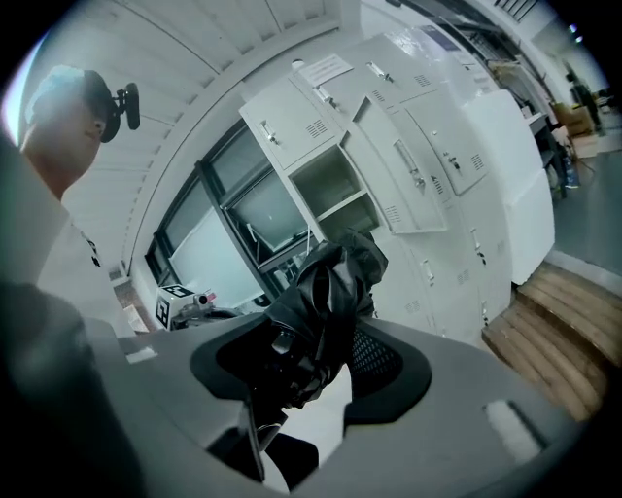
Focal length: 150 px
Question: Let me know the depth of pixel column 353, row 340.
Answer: 0.096 metres

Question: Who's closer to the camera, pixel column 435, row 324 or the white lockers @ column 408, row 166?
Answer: The white lockers @ column 408, row 166

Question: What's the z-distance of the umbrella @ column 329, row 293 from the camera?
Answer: 0.098 metres

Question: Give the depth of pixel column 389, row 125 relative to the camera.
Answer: 0.289 metres

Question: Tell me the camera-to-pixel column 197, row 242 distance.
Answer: 1.731 metres

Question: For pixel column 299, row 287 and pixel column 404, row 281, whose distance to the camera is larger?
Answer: Pixel column 404, row 281

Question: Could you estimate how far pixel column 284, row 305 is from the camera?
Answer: 0.098 metres

